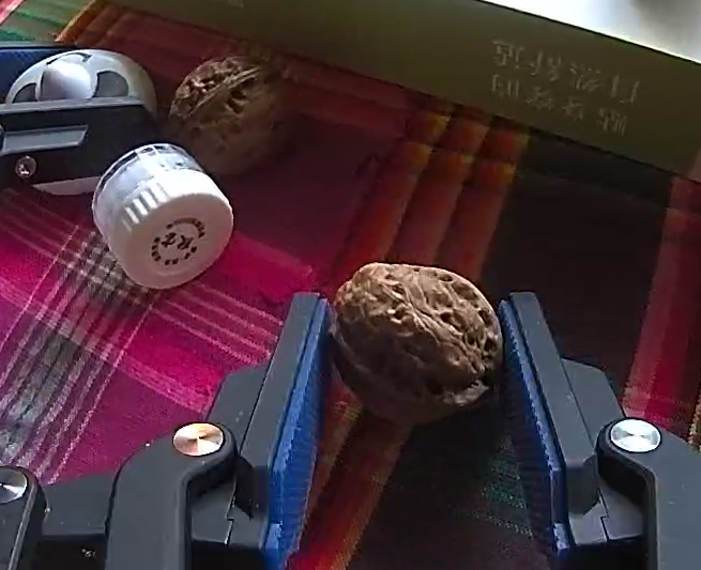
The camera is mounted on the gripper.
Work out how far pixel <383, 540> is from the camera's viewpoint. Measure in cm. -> Roughly 11.5 centimetres
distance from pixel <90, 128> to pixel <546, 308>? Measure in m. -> Roughly 0.109 metres
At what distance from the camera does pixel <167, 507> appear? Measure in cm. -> Roughly 7.4 centimetres
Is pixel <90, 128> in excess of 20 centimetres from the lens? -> No
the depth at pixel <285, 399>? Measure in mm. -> Roughly 94 millimetres
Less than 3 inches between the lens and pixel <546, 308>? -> No
